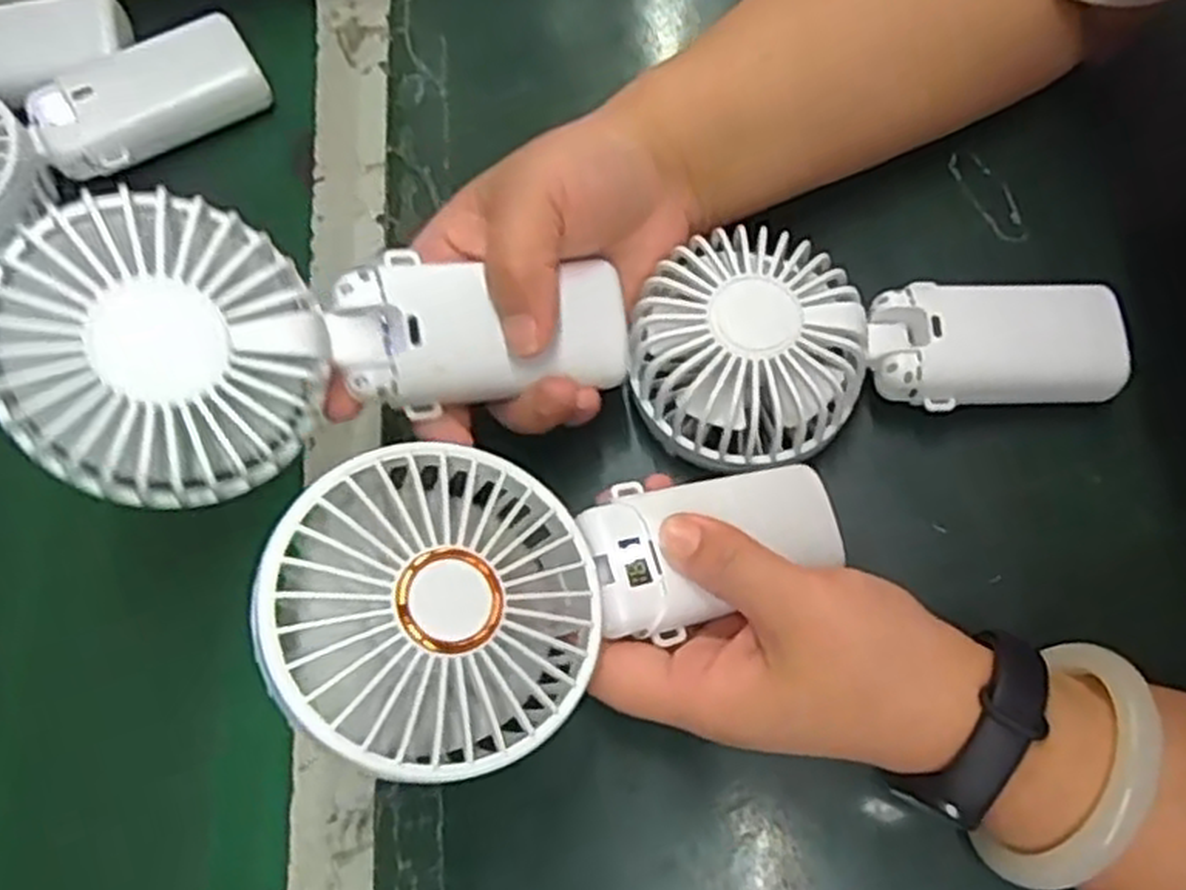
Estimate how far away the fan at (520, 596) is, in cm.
27.4
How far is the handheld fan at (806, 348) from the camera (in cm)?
34.5
